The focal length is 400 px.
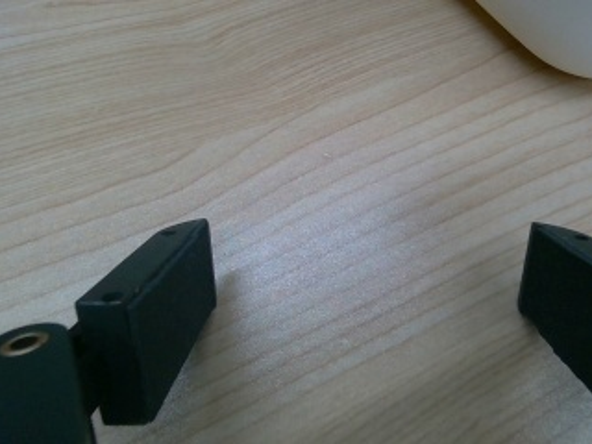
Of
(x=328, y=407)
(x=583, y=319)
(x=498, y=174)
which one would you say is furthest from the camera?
(x=498, y=174)

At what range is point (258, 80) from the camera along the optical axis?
0.150 meters

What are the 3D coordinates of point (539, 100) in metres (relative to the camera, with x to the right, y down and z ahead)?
(0.089, -0.044, 0.139)

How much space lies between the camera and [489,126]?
135 mm

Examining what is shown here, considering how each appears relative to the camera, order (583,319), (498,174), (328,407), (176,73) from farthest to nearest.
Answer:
(176,73) > (498,174) > (328,407) > (583,319)

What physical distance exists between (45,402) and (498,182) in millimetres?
126

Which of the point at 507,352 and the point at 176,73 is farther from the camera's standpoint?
the point at 176,73

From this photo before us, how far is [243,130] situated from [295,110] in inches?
0.78

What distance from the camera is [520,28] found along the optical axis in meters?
0.137

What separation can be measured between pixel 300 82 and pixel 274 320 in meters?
0.088

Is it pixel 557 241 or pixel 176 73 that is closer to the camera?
pixel 557 241

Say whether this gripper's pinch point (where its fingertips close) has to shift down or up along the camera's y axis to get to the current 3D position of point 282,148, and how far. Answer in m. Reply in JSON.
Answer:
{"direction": "up", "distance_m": 0.032}

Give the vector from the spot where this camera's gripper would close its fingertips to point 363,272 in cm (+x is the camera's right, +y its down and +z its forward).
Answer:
(0.1, 0.7, 0.3)

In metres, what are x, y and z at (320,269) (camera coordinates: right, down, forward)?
(0.007, 0.014, 0.117)

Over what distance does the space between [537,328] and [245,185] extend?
0.302ft

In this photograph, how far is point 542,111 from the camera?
0.447ft

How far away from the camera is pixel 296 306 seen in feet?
0.369

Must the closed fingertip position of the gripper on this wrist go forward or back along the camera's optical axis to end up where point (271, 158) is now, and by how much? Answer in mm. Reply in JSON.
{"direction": "forward", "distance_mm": 22}

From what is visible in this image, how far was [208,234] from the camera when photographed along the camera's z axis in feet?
0.287

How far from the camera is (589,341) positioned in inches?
2.82

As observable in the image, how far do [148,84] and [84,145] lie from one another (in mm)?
32

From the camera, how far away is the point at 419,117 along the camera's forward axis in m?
0.139

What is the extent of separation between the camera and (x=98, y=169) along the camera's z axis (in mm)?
136

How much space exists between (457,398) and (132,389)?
78 millimetres

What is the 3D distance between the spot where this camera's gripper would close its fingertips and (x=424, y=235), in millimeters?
21

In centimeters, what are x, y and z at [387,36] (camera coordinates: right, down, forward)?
(3.7, -7.4, 15.7)

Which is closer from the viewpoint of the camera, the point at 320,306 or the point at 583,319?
the point at 583,319
